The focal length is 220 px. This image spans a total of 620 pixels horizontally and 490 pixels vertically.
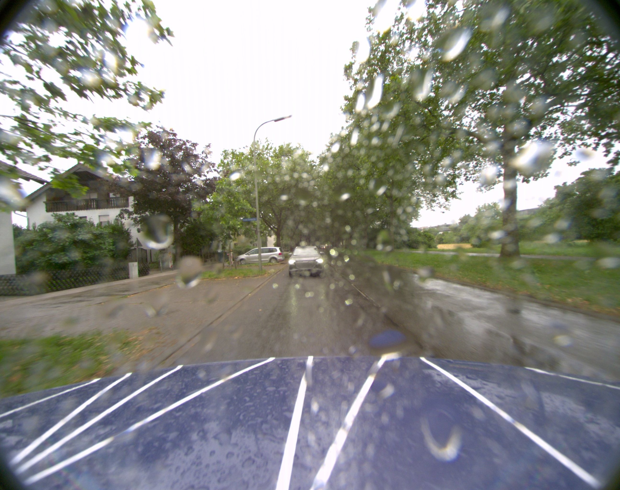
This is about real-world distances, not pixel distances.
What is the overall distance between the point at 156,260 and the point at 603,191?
41.8 m

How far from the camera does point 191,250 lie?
20712mm

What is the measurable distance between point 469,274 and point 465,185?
29.5 feet

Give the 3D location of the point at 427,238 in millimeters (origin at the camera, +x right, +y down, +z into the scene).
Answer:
(25789, -1951, 48457)

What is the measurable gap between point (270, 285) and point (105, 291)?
7316mm

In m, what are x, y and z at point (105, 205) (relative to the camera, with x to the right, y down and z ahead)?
(-21.91, -4.42, 23.22)

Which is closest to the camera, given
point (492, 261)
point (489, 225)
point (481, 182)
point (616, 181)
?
point (492, 261)

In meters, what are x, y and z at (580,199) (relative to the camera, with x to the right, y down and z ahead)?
(27.18, -4.86, 21.94)

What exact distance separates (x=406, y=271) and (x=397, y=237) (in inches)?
1536

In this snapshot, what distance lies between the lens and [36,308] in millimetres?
7000

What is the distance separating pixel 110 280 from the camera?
1208cm

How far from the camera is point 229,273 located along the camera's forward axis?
1295cm

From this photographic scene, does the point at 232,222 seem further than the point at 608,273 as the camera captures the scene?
Yes

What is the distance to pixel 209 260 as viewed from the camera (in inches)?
944

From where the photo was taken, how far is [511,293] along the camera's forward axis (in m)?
6.28

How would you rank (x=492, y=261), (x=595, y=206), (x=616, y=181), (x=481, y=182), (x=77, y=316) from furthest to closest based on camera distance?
(x=595, y=206), (x=616, y=181), (x=481, y=182), (x=492, y=261), (x=77, y=316)

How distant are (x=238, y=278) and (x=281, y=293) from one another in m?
4.58

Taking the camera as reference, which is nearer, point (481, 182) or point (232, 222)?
point (232, 222)

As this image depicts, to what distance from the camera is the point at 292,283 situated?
10.5 metres

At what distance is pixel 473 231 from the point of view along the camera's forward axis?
70168mm

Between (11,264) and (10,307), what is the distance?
304 inches

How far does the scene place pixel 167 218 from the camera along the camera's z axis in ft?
56.7

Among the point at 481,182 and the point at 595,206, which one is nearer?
the point at 481,182
